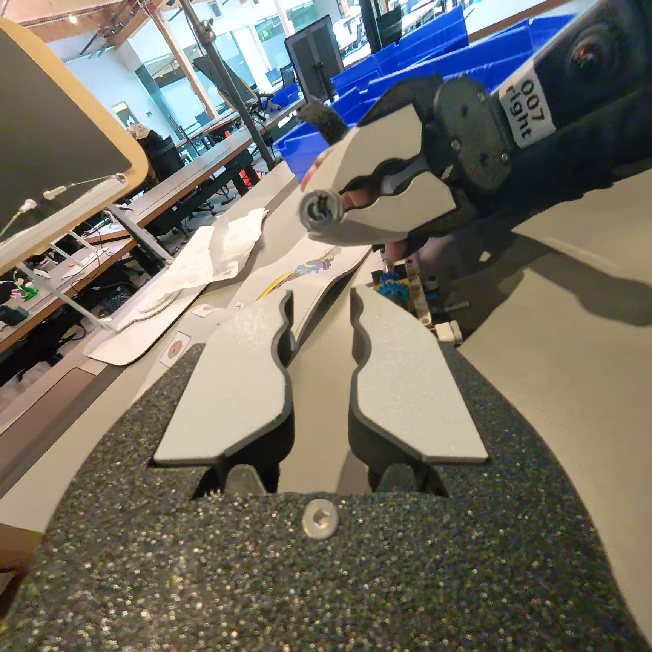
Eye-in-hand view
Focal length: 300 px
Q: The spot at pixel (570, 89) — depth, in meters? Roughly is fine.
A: It's 0.15 m away.
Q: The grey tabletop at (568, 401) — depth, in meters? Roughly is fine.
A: It's 0.17 m away.
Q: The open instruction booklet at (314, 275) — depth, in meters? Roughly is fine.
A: It's 0.32 m away.
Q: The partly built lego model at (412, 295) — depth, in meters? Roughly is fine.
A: It's 0.21 m away.
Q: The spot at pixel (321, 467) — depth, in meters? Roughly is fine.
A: It's 0.19 m away.
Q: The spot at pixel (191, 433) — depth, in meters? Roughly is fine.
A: It's 0.07 m away.
